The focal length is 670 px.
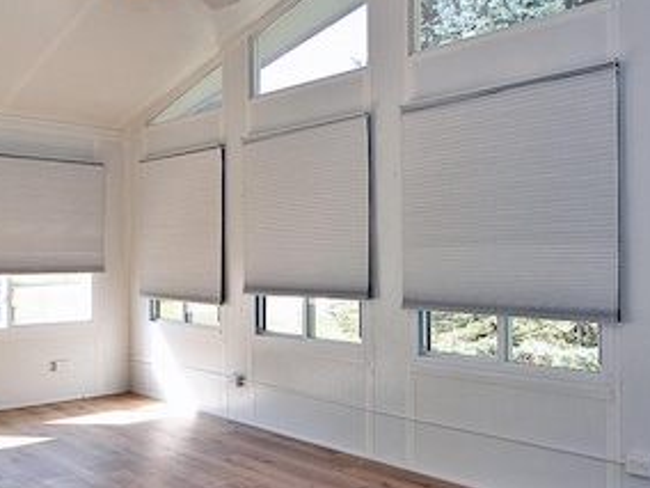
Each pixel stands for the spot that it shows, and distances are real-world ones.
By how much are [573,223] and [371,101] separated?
182cm

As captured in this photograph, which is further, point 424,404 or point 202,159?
point 202,159

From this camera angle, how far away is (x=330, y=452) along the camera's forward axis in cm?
489

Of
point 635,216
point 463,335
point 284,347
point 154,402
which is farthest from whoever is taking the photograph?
point 154,402

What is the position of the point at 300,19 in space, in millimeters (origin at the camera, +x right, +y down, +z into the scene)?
(-151, -1756, 5487)

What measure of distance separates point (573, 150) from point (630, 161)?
12.5 inches

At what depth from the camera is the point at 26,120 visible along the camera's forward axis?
22.8ft

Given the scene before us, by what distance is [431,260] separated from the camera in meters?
4.24

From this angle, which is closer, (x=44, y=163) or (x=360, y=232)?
(x=360, y=232)

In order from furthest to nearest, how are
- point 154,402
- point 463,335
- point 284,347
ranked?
point 154,402
point 284,347
point 463,335

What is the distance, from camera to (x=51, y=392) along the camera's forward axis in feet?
23.0

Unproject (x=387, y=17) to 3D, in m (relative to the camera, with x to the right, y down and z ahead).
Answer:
(0.45, -1.53, 4.64)

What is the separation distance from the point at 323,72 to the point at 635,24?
250 centimetres

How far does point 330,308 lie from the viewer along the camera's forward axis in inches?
203

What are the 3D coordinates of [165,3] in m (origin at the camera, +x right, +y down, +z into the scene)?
(-1.13, -1.77, 5.33)

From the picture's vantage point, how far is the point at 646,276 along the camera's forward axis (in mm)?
3197

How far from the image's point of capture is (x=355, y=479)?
4.25 meters

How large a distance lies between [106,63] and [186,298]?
84.0 inches

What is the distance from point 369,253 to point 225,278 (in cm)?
187

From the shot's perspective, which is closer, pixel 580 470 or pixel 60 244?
pixel 580 470

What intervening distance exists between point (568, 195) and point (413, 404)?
1.76 metres

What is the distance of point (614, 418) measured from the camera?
129 inches

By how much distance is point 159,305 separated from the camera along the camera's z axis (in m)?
7.19
